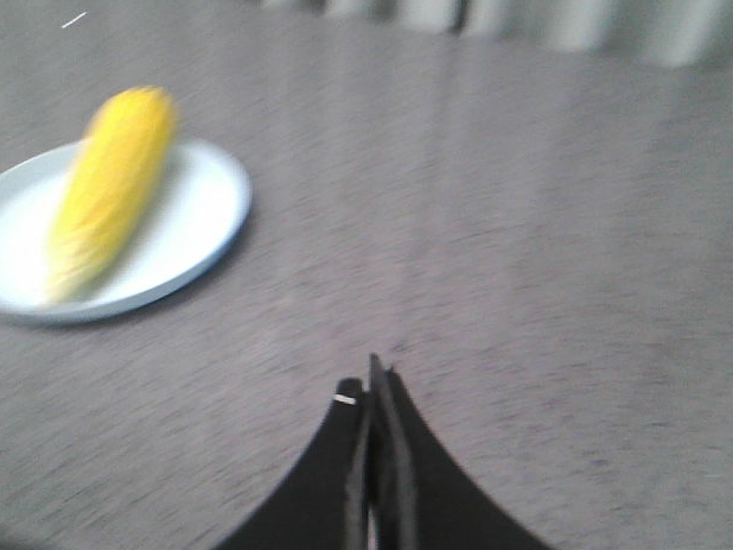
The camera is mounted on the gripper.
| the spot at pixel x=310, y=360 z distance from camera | 33.5 centimeters. |
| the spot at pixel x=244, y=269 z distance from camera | 39.0 centimeters. |
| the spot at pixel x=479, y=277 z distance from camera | 39.4 centimeters. |
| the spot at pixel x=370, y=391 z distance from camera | 10.8 centimeters. |
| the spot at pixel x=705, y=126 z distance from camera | 57.0 centimeters. |
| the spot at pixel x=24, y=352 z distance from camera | 33.0 centimeters. |
